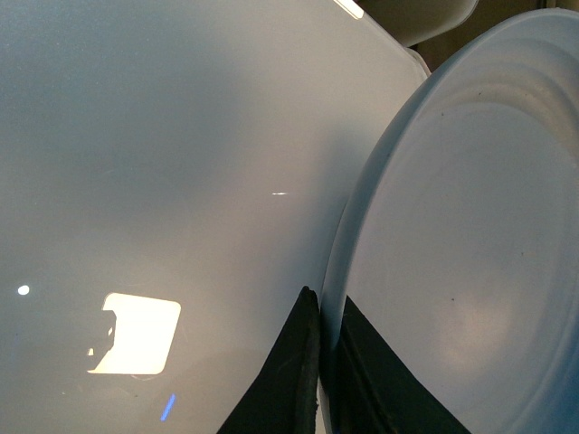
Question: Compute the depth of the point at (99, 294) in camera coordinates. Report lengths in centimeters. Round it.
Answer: 31 cm

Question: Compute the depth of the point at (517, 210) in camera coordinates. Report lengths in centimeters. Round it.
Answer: 15 cm

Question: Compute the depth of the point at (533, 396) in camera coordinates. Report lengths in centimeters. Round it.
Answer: 17 cm

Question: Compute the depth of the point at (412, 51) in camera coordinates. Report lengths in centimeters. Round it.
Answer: 57 cm

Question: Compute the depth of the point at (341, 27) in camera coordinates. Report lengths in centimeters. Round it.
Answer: 48 cm

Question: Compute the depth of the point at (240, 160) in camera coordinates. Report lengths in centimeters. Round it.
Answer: 39 cm

